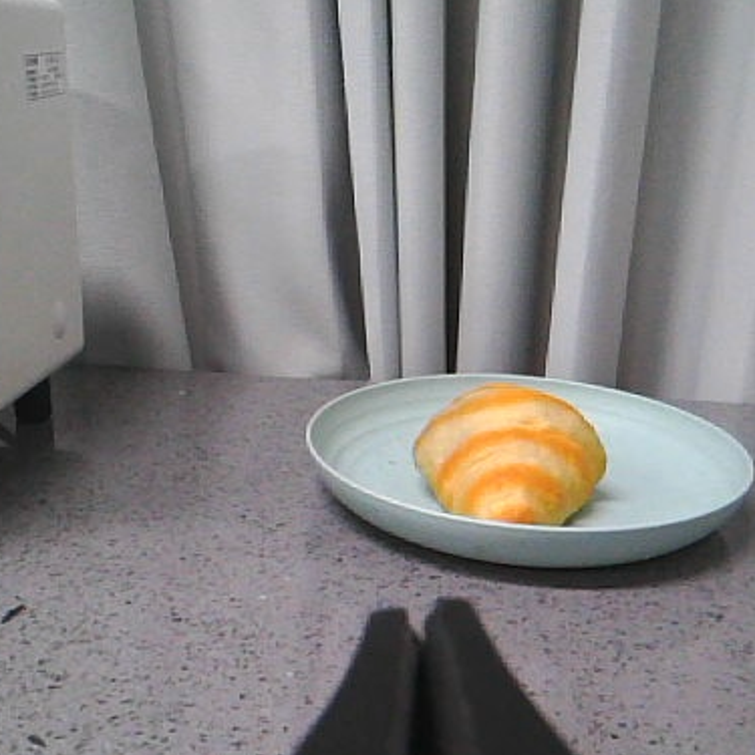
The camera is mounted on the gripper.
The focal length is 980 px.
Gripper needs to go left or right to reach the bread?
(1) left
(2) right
(2)
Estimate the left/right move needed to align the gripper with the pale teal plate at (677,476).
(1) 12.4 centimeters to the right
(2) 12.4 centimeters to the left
(1)
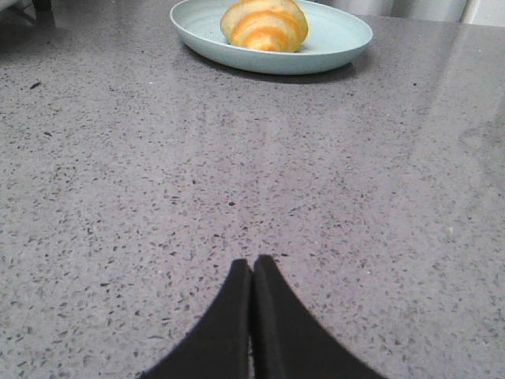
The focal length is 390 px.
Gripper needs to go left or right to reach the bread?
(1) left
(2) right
(2)
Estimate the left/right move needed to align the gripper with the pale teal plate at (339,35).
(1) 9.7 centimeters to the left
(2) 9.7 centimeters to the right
(2)
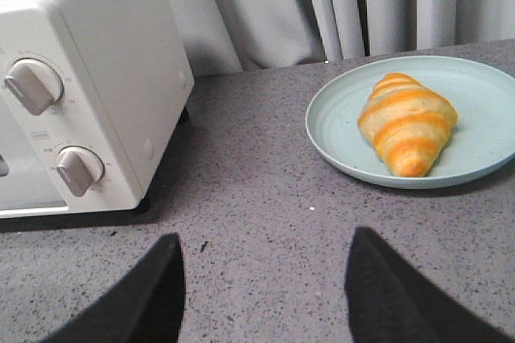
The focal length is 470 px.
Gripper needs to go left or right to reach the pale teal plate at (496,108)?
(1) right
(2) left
(1)
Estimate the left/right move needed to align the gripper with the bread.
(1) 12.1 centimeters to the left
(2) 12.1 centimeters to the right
(2)
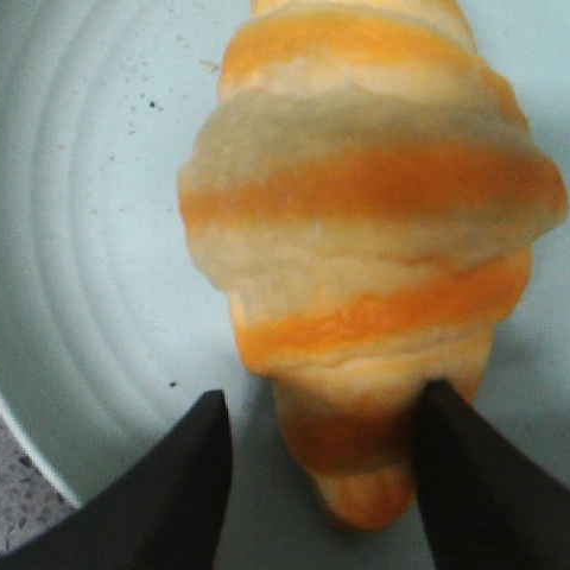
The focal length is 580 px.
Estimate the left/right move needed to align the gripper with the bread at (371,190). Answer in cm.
0.7 centimeters to the right
